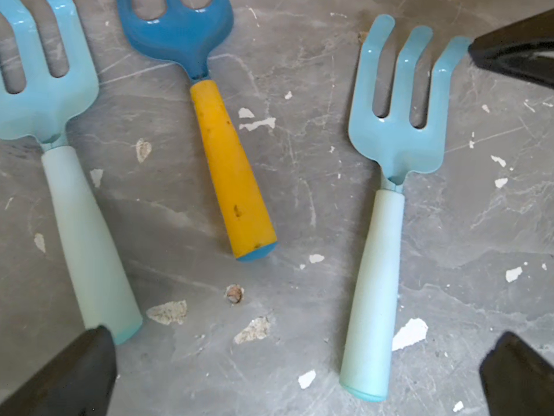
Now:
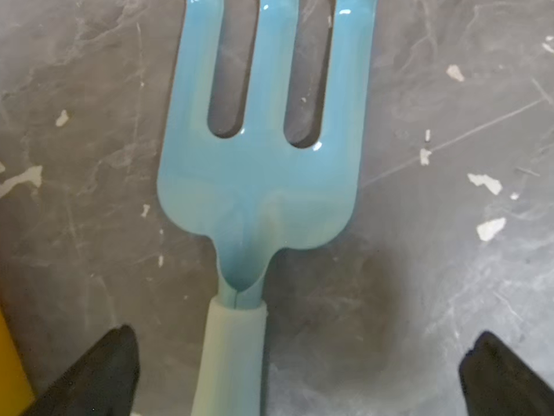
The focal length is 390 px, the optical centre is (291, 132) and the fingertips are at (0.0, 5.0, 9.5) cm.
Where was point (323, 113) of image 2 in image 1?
[428, 116]
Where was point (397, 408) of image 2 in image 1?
[457, 264]
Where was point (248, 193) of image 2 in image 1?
[393, 145]
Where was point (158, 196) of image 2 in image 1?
[347, 140]
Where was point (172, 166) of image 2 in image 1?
[357, 126]
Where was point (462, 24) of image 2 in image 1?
[488, 86]
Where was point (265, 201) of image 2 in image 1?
[401, 150]
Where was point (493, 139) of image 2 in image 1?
[502, 141]
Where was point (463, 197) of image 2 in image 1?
[488, 165]
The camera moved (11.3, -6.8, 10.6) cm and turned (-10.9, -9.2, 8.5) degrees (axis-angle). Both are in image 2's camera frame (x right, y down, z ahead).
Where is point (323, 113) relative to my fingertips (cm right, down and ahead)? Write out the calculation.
Match in image 1: (428, 116)
Lens distortion: small
Without the rotation = (428, 116) rotated by (10.9, 9.2, -8.5) degrees = (499, 9)
Shift in x = 499 − 323 = 176 px
Pixels from centre = 499 − 291 = 208 px
Depth = (focal length × move right − pixels from centre × move ahead) ÷ shift = (390 × 11.3 − 208 × 10.6) ÷ 176 = (4407 − 2204.8) ÷ 176 = 2202.2 ÷ 176 = 12.5 cm
Right of the camera = (x − centre x) × depth ÷ focal length = (323 − 291) × 12.5 ÷ 390 = 1.0 cm
Down from the camera = (y − centre y) × depth ÷ focal length = (113 − 132) × 12.5 ÷ 390 = -0.6 cm
From the fingertips = (right, down, depth) − fingertips = (1.0, -0.6, 12.5) − (0.0, 5.0, 9.5) = (1.0, -5.6, 3.0) cm
Would closing now pinch that exact spot? no
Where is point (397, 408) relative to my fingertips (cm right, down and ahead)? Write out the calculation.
Match in image 1: (457, 264)
Lens distortion: small
Without the rotation = (457, 264) rotated by (10.9, 9.2, -8.5) degrees = (542, 162)
Shift in y = 162 − 408 = -246 px
Pixels from centre = 162 − 132 = 30 px
Depth = (focal length × move down − pixels from centre × move ahead) ÷ shift = (390 × (-6.8) − 30 × 10.6) ÷ (-246) = (-2652 − 318) ÷ (-246) = -2970 ÷ (-246) = 12.1 cm
Right of the camera ≈ 3.3 cm
Down from the camera ≈ 8.0 cm
From the fingertips = (right, down, depth) − fingertips = (3.3, 8.0, 12.1) − (0.0, 5.0, 9.5) = (3.3, 3.0, 2.6) cm
Would closing now pinch that exact spot? no
